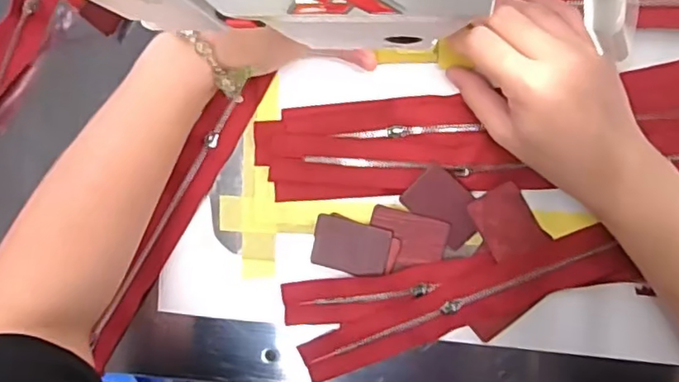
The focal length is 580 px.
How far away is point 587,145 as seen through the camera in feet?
1.05

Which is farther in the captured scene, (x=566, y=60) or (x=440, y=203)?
(x=440, y=203)

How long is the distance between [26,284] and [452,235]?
0.26 meters

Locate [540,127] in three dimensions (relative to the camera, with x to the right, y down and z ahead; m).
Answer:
(0.112, -0.035, 0.325)

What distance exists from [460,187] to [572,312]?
0.366 feet

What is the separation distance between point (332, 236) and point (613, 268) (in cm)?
17.9

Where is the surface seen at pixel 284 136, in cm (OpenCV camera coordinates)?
(-3.7, -3.6, 39.2)

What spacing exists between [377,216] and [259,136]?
0.10 meters

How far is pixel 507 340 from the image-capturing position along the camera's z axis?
399mm

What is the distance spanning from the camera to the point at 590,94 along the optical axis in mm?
315

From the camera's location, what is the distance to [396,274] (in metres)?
0.39

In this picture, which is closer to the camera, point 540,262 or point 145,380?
point 540,262

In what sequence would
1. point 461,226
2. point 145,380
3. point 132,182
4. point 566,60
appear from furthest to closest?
point 145,380
point 461,226
point 132,182
point 566,60

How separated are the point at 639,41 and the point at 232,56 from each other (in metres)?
0.26

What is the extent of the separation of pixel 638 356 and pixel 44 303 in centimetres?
35.5

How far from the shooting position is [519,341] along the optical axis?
39.6 centimetres

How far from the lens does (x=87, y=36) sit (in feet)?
1.48

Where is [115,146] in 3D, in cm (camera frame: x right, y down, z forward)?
(-12.7, -2.5, 32.9)

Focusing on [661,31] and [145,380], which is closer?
[661,31]

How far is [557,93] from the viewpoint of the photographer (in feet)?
1.02

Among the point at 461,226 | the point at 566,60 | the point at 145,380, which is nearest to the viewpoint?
the point at 566,60

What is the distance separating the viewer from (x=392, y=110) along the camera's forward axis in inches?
15.10

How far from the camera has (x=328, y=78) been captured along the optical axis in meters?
0.39
